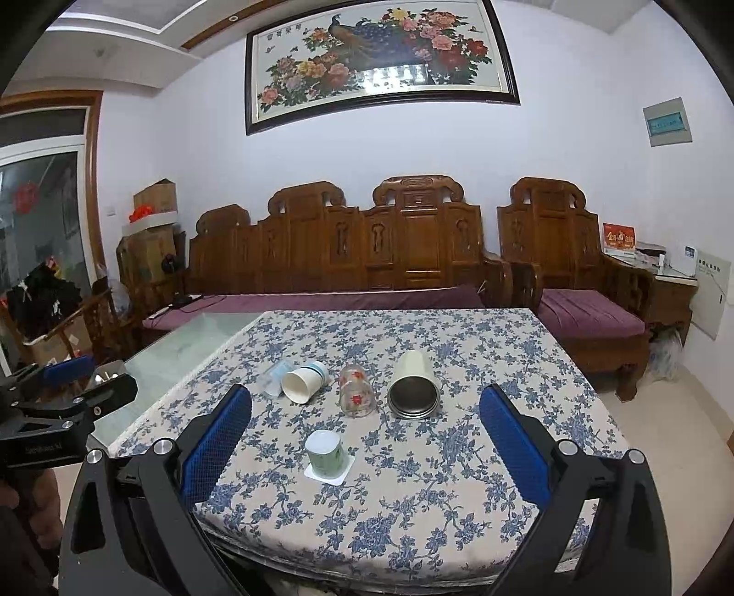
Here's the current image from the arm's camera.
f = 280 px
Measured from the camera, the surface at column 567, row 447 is 6.2 cm away.
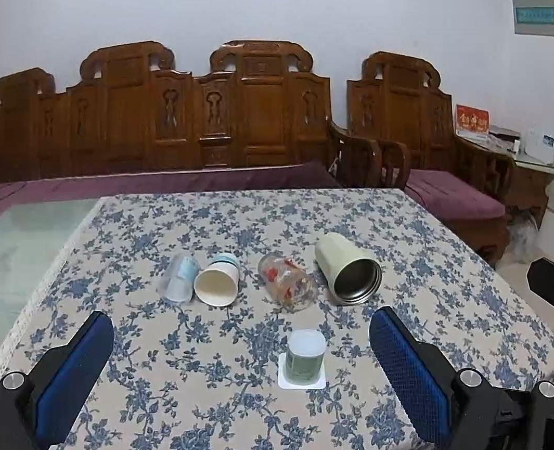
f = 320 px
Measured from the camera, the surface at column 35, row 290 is 48.3 cm away.
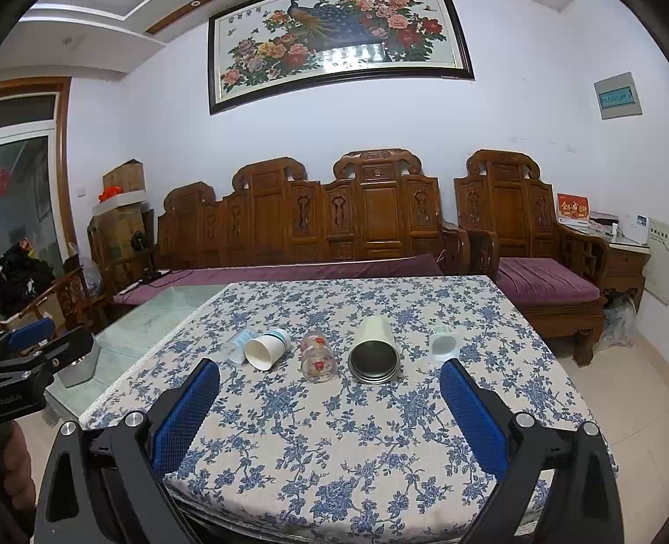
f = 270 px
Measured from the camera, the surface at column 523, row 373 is 39.9 cm away.
